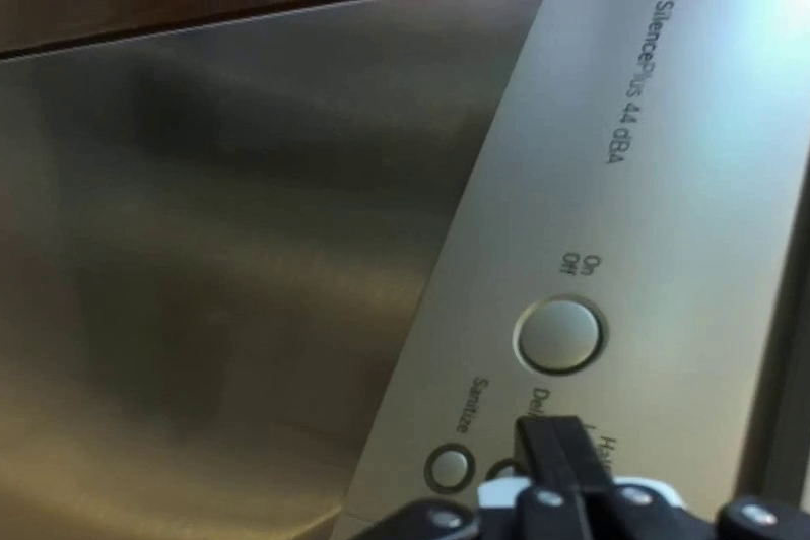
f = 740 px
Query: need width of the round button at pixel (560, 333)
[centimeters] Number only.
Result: 2.0
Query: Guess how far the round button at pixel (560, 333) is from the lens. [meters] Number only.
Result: 0.186
